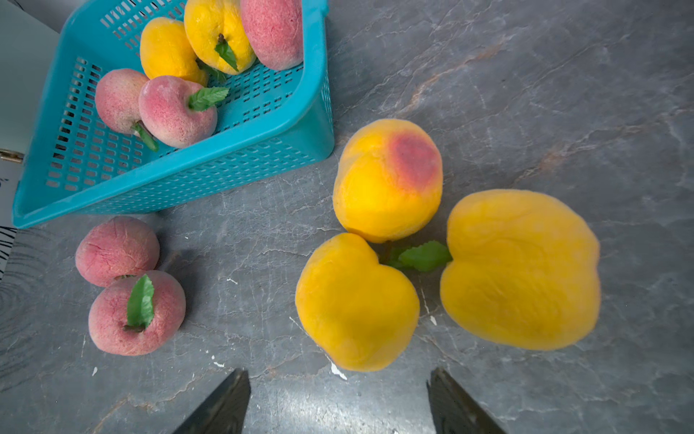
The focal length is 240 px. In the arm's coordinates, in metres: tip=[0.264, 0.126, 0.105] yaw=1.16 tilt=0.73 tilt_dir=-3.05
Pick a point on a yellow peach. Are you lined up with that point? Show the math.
Yellow peach: at (355, 301)
Where the gripper would land, going straight down: (371, 328)
Offset right in the picture ≈ -0.009 m
Offset up in the picture ≈ 0.013 m
Picture right, in the arm's axes = (cos(yaw), sin(yaw)) = (cos(1.16), sin(1.16)) = (0.399, 0.917)
Picture up, in the arm's axes = (-sin(yaw), cos(yaw)) = (-0.917, 0.399)
Move = offset right × picture right + offset up × picture up = -0.009 × (0.399, 0.917) + 0.013 × (-0.917, 0.399) = (-0.016, -0.003) m
New position = tip + move = (0.264, 0.126) + (-0.016, -0.003) = (0.248, 0.123) m
Length of the move = √((-0.016)² + (-0.003)²) = 0.016 m
Lined up (within 0.02 m)? 0.016 < 0.02, so yes
